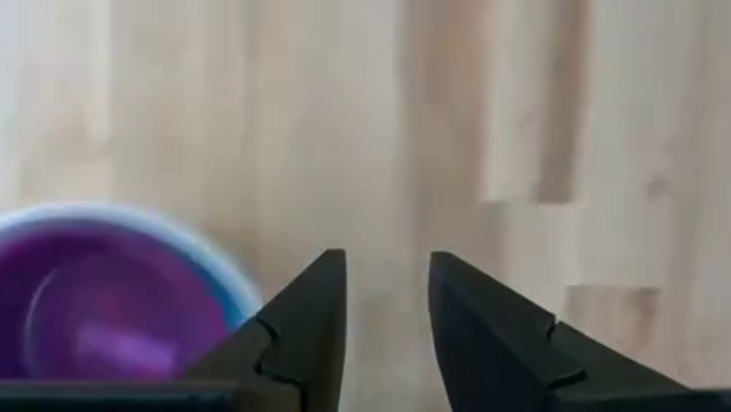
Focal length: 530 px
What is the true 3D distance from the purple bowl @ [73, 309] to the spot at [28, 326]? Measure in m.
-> 0.022 metres
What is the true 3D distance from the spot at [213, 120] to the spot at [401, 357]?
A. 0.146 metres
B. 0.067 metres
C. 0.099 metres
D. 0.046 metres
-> A
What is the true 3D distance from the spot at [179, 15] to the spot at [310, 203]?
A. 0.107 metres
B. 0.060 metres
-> A
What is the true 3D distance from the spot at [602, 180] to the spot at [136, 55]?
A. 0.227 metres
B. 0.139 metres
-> A
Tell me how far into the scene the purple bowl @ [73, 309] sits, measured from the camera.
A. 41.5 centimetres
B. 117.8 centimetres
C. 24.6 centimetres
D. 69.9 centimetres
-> C
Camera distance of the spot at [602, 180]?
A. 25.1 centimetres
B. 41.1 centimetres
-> A
